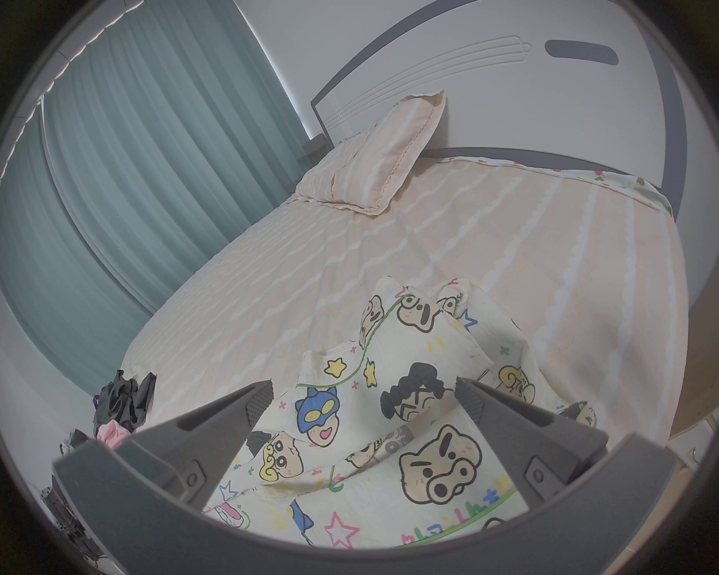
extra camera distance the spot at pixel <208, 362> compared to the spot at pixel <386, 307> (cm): 11.8
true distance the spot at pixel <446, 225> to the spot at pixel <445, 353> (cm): 23.0
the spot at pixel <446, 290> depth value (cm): 17.5
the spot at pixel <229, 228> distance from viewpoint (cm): 119.4
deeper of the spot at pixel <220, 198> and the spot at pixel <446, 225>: spot at pixel <220, 198>
